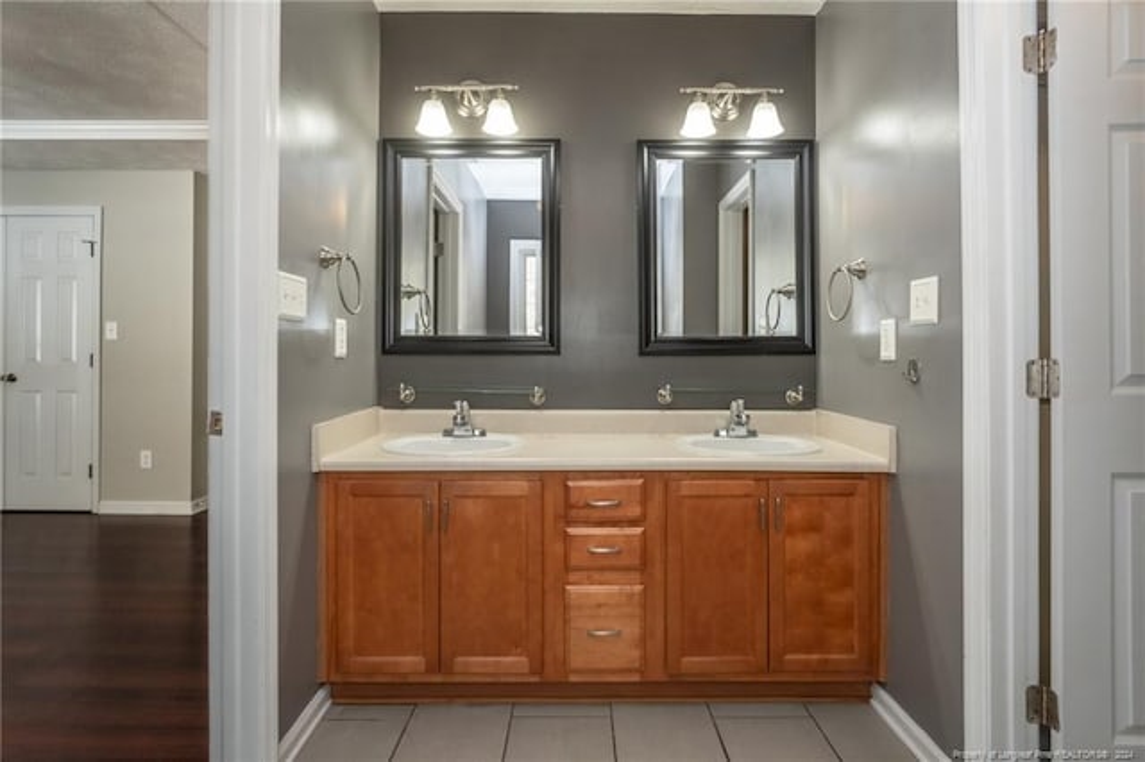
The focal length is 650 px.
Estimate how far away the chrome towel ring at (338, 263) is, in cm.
213.2
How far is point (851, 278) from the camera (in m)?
2.275
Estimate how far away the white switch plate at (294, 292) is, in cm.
176.0
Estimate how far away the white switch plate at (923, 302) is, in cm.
176.2
